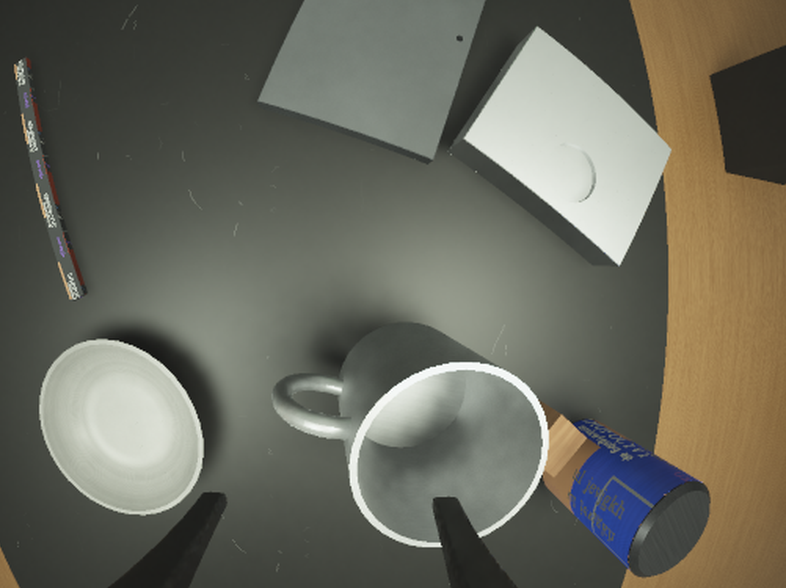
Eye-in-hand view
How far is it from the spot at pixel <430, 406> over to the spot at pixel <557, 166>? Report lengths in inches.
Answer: Around 6.9 inches
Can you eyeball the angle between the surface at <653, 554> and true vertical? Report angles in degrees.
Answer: Around 90 degrees
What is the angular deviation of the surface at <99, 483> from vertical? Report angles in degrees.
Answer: Around 39 degrees
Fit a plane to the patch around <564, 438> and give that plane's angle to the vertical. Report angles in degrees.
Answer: Around 90 degrees
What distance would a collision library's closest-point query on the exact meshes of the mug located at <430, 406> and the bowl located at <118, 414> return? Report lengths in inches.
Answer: Around 2.3 inches
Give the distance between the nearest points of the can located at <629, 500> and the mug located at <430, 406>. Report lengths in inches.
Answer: Around 3.1 inches
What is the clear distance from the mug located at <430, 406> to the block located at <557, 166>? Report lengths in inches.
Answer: Around 3.9 inches
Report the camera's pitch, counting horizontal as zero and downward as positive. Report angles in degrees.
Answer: Around 80 degrees
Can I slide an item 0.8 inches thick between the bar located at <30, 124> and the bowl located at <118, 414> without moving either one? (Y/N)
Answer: Y
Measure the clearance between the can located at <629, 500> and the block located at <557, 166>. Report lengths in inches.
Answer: Around 4.5 inches
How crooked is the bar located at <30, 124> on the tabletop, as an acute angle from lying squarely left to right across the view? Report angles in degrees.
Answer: Around 69 degrees
